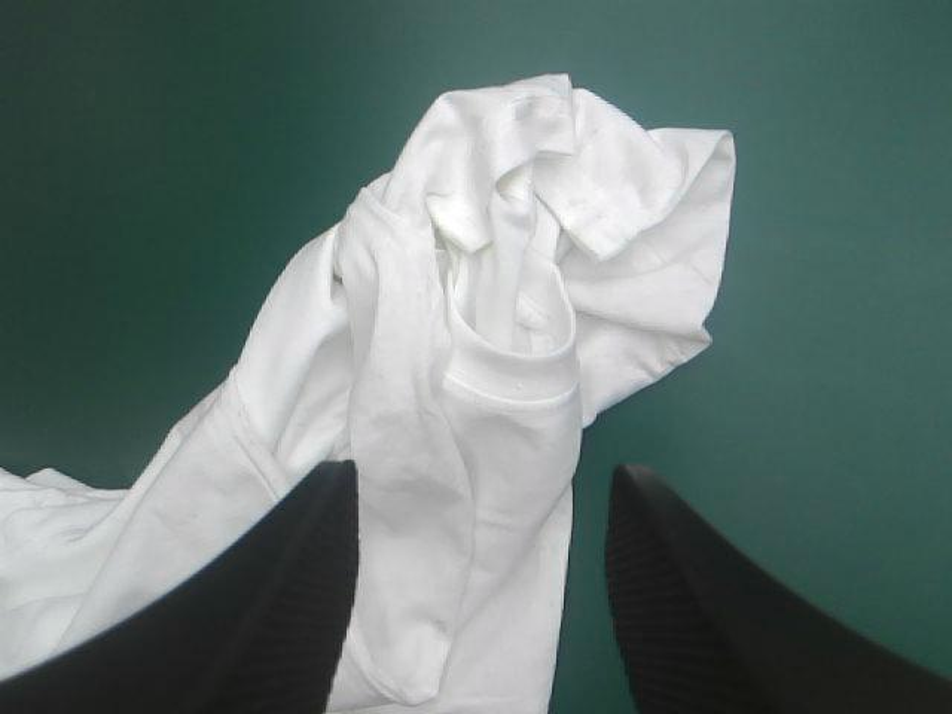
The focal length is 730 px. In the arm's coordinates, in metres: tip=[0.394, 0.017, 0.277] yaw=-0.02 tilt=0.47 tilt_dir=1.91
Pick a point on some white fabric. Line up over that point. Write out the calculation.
White fabric: pixel (524, 275)
Spot straight below the gripper: (554, 431)
Gap right in the picture ~ -0.012 m
Gap up in the picture ~ 0.065 m
Picture right, in the arm's axes = (cos(yaw), sin(yaw)) = (cos(-0.02), sin(-0.02)) = (1.000, -0.020)
Picture up, in the arm's axes = (-sin(yaw), cos(yaw)) = (0.020, 1.000)
Move = gap right * picture right + gap up * picture up = -0.012 * (1.000, -0.020) + 0.065 * (0.020, 1.000) = (-0.011, 0.065) m
Target = tip + move = (0.394, 0.017) + (-0.011, 0.065) = (0.383, 0.082) m
Length of the move = sqrt((-0.011)**2 + 0.065**2) = 0.066 m
Lined up before moving (within 0.02 m)? 0.066 >= 0.02, so no
